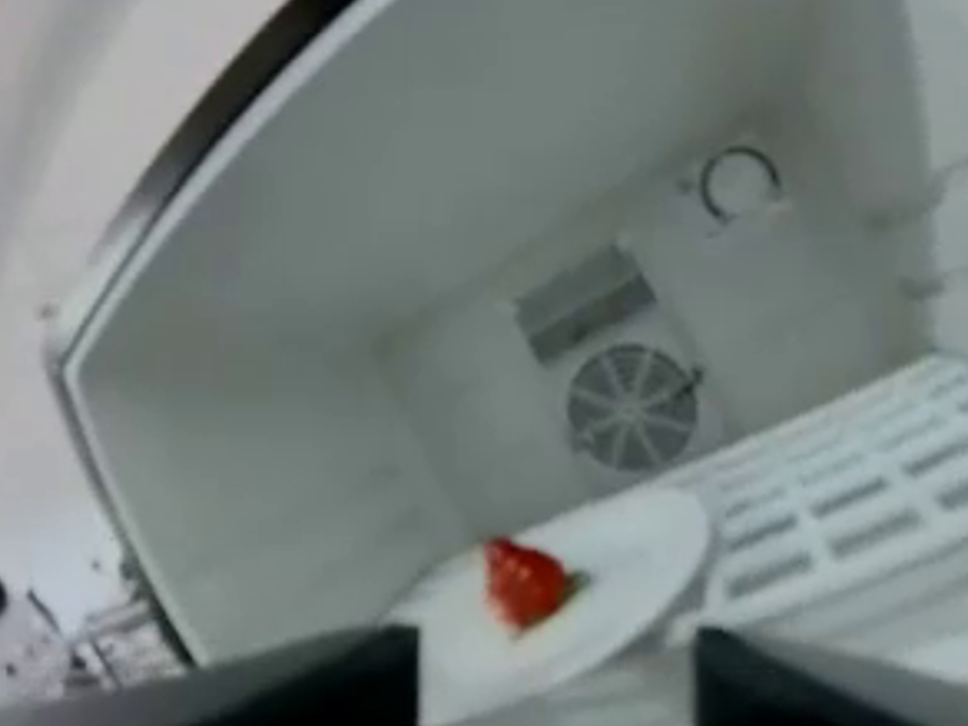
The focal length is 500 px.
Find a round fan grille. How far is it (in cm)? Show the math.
Pixel: (634, 416)
Edges: (568, 407), (697, 407)
Size in the image = 697 - 568 = 129 px
Real size ~ 8.2 cm
Distance from the camera = focal length * real size / size in the image = 500 * 8.2 / 129 = 31.8 cm
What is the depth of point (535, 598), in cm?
17.2
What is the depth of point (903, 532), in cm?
12.1
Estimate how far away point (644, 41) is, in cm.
16.4
